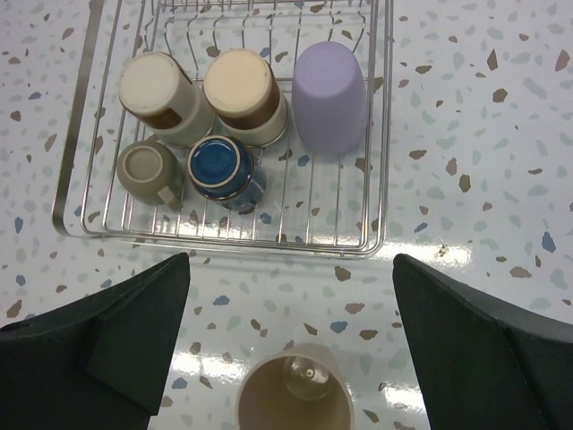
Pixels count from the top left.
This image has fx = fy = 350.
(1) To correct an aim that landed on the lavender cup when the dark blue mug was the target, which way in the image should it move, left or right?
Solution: left
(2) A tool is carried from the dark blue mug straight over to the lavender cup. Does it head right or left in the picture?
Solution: right
